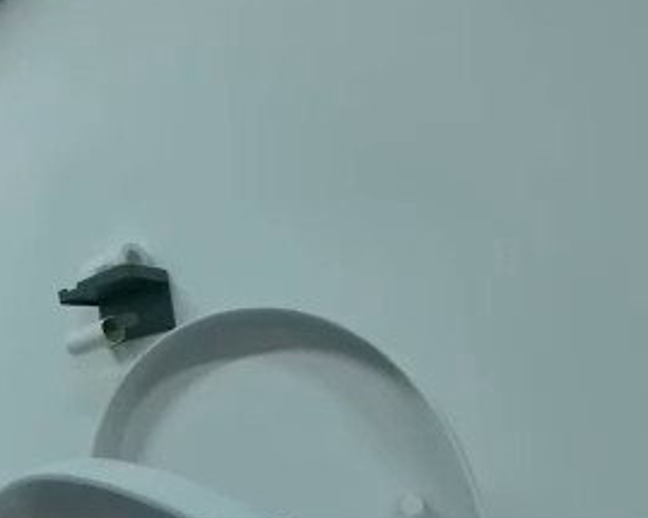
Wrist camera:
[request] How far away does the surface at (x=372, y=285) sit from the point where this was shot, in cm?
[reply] 46.3
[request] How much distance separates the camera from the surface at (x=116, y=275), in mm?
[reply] 468
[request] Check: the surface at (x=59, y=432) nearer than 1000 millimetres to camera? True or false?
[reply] True
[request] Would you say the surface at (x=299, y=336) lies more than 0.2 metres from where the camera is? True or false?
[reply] True
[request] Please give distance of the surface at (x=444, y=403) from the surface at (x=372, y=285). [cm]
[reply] 16.9
